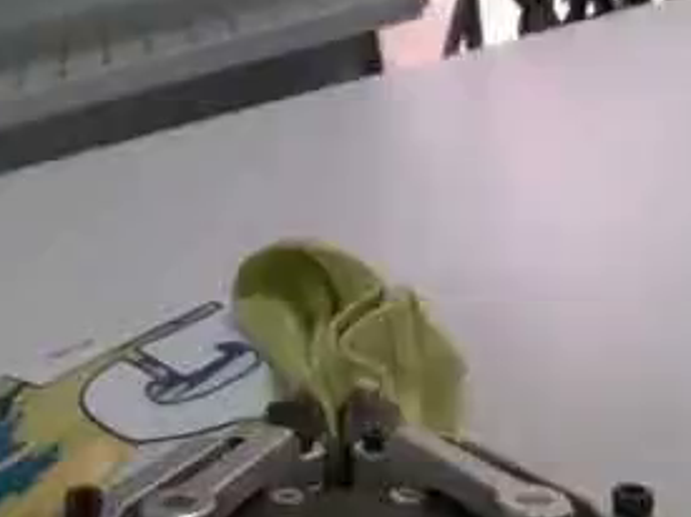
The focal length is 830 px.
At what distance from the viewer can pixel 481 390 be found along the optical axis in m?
0.28

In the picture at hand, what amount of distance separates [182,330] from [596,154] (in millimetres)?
228

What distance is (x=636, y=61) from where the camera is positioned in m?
0.54

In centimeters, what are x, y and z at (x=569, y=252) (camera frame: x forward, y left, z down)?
(35.2, -9.2, -0.3)

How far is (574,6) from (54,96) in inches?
28.56

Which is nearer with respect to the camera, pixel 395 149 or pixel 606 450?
pixel 606 450

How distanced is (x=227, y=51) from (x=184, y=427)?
815 millimetres

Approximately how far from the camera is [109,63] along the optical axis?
3.343ft

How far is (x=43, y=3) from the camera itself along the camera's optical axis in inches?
49.41

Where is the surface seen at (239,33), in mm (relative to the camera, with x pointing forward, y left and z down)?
(1035, 136, -286)

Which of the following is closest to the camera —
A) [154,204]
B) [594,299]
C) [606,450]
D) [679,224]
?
[606,450]

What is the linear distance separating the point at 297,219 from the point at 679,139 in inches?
7.71

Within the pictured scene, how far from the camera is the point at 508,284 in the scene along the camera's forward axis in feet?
1.11

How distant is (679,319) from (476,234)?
100mm

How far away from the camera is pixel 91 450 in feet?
0.89

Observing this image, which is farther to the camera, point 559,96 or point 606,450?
point 559,96

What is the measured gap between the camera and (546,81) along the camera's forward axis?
1.734ft

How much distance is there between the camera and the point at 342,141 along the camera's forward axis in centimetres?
49.7

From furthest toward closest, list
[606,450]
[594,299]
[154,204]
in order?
[154,204] → [594,299] → [606,450]

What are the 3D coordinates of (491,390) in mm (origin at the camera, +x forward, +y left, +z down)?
(285, -48, 44)

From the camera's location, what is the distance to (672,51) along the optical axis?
539mm

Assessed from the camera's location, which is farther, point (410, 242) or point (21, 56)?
point (21, 56)
